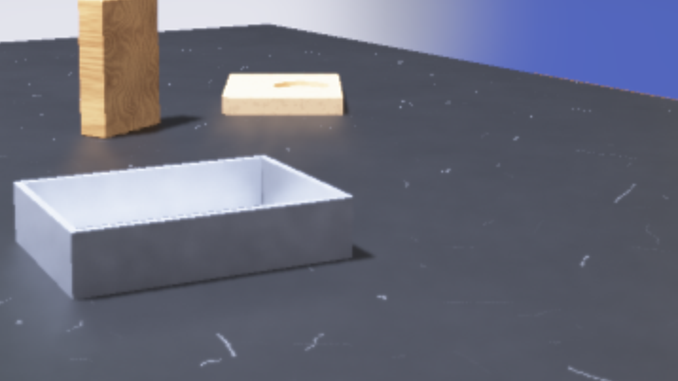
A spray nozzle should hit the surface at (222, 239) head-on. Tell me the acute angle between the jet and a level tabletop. ~0°.
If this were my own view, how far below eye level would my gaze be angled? ~14°.
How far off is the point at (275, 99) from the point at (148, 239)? ~29.9 centimeters.
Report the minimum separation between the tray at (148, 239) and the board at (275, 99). ~20.0 centimeters.
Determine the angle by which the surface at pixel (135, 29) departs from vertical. ~0°.
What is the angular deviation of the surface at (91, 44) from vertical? ~0°.
